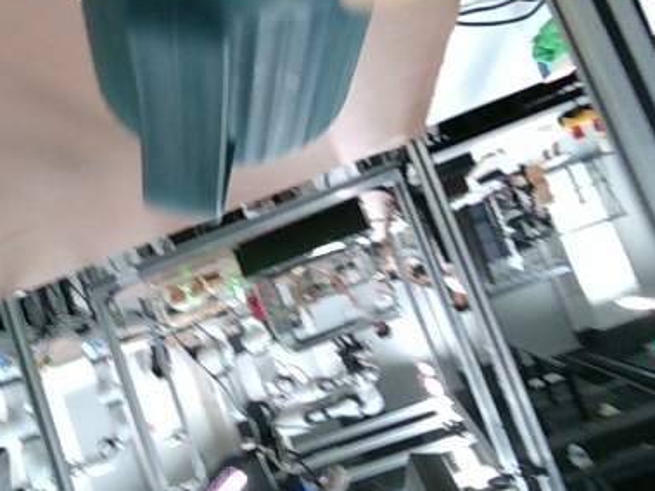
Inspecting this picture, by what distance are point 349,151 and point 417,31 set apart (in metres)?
0.634

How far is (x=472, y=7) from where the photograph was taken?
982 millimetres

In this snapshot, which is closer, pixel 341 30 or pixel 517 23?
pixel 341 30

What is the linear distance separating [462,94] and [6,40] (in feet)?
3.622

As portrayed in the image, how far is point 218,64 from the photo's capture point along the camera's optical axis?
0.394 feet

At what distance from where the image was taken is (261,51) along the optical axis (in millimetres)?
123

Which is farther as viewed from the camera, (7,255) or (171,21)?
(7,255)

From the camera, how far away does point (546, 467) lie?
1.596 meters

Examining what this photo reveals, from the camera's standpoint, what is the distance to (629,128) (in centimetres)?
47.2

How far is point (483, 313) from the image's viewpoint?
1692mm

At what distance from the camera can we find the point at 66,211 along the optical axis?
1.186 metres

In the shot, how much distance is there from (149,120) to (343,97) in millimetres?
48

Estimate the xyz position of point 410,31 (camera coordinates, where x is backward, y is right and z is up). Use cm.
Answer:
(-96.5, 11.6, 30.4)

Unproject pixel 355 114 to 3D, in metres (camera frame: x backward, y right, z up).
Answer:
(-1.287, 0.051, 0.249)

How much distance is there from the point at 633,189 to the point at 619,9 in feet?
0.427

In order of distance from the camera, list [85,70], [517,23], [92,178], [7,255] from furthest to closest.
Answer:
[7,255] > [517,23] > [92,178] > [85,70]

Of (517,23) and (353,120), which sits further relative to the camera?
(353,120)

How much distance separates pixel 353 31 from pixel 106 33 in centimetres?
4.9

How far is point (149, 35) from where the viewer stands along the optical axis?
114mm

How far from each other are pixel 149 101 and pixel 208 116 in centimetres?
1.2

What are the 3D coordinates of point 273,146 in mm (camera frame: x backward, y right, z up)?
(-147, -12, 22)

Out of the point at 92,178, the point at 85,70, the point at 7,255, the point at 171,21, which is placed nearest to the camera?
the point at 171,21

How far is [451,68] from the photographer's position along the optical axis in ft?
4.179
